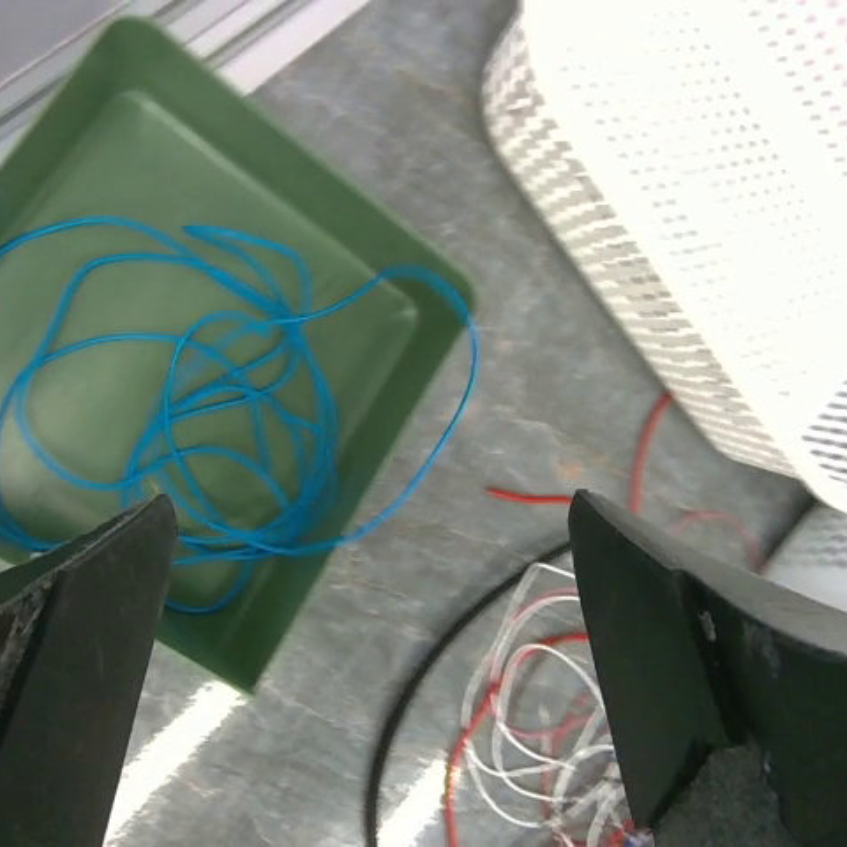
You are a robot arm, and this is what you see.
Query: To bring the green tray located at (x=147, y=140) to the white basket located at (x=724, y=157), should the robot move it toward the left or the right side of the image?
Result: right
Query: Looking at this image, if the gripper moves 7.3 inches forward, will the fingertips travel beyond the white basket located at (x=724, y=157)? Return a boolean.
Result: false
